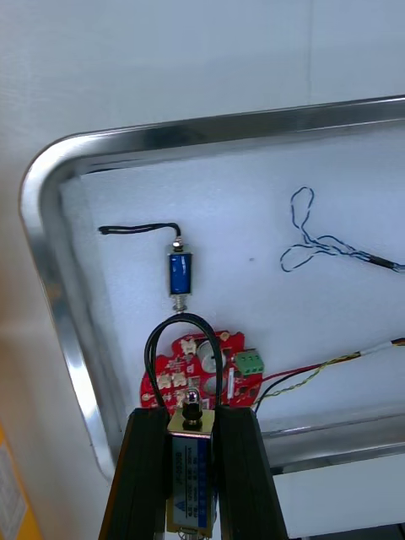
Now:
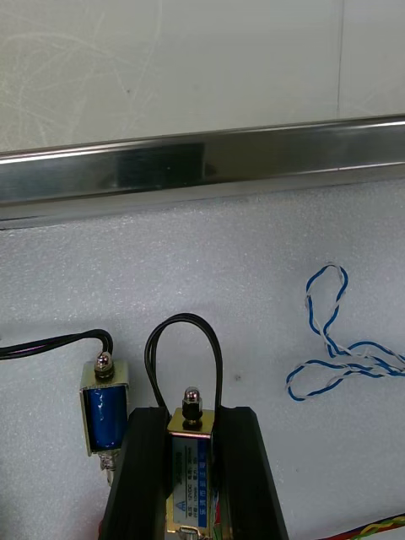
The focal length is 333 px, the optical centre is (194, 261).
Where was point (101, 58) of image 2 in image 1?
[175, 72]
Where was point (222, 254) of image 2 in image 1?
[242, 181]
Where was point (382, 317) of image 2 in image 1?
[336, 218]
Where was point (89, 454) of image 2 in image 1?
[172, 293]
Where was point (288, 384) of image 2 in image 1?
[281, 262]
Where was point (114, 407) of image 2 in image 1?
[186, 265]
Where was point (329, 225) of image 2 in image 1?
[302, 163]
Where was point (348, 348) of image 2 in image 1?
[317, 239]
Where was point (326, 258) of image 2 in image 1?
[302, 183]
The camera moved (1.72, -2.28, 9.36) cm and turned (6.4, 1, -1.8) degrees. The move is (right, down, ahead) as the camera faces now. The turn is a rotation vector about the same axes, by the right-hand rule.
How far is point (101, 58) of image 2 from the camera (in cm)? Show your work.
In image 1: (175, 72)
Lens distortion: small
Without the rotation = (175, 72) rotated by (-6.4, -1, 1.8) degrees = (175, 118)
Parallax in x = 175 − 101 = 74 px
Pixels from centre = 175 − 194 = -19 px
Depth = (focal length × move right − pixels from centre × move ahead) ÷ parallax = (333 × 1.72 − (-19) × 9.36) ÷ 74 = (572.76 − (-177.84)) ÷ 74 = 750.6 ÷ 74 = 10.1 cm
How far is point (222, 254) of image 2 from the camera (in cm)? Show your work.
In image 1: (242, 181)
Lens distortion: small
Without the rotation = (242, 181) rotated by (-6.4, -1, 1.8) degrees = (237, 221)
Parallax in y = 221 − 254 = -33 px
Pixels from centre = 221 − 261 = -40 px
Depth = (focal length × move down − pixels from centre × move ahead) ÷ parallax = (333 × (-2.28) − (-40) × 9.36) ÷ (-33) = (-759.24 − (-374.4)) ÷ (-33) = -384.84 ÷ (-33) = 11.7 cm
